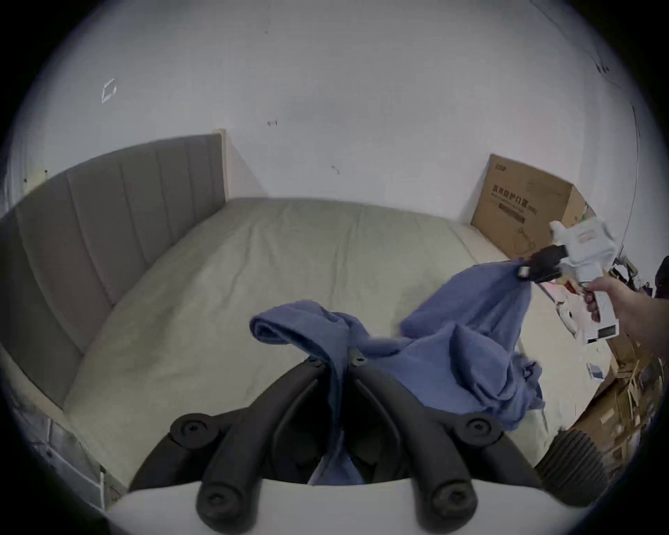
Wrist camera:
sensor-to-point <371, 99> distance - 28.1 inches
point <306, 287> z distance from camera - 17.1 inches
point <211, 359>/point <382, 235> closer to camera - Point <211, 359>
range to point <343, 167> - 36.3 inches
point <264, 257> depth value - 20.2 inches
